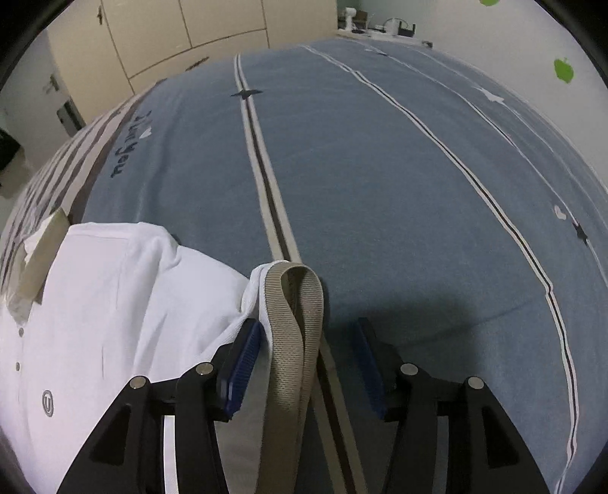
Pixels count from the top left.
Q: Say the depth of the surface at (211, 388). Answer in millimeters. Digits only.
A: 69
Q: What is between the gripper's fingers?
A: A part of a white garment with a beige ribbed edge is between the fingers.
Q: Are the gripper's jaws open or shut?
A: The jaws are open, with a gap between the two fingers.
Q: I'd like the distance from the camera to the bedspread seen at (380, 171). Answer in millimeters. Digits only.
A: 172
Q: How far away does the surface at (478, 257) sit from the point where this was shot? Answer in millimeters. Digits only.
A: 132
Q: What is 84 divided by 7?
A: 84 divided by 7 is 12.
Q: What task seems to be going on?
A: The gripper seems to be handling a garment on a bed, perhaps to fold it.
